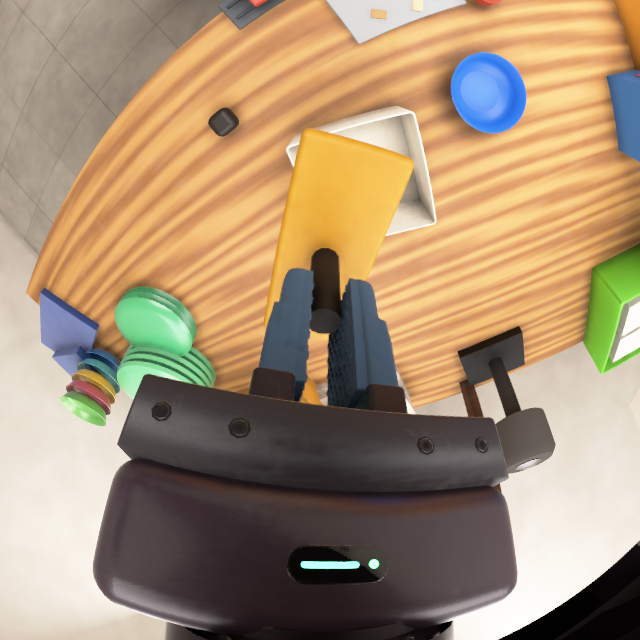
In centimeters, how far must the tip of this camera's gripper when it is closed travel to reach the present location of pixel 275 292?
4.3

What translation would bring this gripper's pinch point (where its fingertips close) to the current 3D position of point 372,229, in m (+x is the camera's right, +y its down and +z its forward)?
(0.024, -0.037, 0.004)

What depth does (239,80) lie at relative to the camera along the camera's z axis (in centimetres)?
39.6

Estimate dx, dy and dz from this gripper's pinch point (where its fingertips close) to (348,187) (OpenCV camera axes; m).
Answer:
(0.012, -0.052, -0.010)

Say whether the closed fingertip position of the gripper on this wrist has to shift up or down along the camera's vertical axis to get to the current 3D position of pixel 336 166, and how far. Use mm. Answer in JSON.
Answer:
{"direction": "up", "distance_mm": 59}

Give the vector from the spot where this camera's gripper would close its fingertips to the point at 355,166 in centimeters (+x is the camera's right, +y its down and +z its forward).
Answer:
(1.4, -5.9, -1.7)

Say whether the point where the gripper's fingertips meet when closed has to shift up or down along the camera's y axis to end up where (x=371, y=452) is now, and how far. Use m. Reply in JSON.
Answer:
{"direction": "down", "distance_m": 0.035}

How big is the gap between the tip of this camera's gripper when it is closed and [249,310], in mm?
681

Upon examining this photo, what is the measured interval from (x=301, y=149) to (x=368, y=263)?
65mm

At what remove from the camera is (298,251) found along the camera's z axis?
0.478 ft

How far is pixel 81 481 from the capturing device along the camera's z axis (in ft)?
4.186

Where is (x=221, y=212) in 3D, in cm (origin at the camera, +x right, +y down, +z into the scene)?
(-20.8, -22.7, 58.7)

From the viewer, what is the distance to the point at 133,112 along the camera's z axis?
0.414m

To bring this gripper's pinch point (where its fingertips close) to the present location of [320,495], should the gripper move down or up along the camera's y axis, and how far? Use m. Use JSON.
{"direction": "down", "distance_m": 0.041}

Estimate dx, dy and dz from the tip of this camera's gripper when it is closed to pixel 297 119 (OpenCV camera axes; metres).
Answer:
(-0.041, -0.351, 0.322)

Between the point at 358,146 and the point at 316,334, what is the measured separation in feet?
0.373

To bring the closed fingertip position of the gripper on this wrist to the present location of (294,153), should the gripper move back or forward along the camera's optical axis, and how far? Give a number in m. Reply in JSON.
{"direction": "forward", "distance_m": 0.305}

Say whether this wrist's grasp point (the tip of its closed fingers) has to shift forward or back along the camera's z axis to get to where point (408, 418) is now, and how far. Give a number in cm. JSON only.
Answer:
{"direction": "back", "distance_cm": 6.2}

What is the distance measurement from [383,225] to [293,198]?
0.142 ft

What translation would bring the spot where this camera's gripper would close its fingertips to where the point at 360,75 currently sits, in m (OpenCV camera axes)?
(0.068, -0.409, 0.260)
